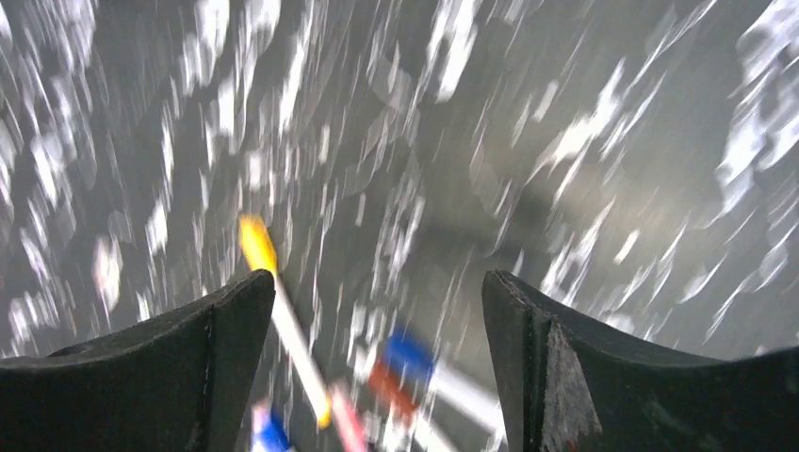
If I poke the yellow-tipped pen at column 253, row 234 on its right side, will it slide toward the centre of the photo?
No
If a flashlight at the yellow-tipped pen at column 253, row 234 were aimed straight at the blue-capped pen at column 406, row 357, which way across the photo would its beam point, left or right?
Right
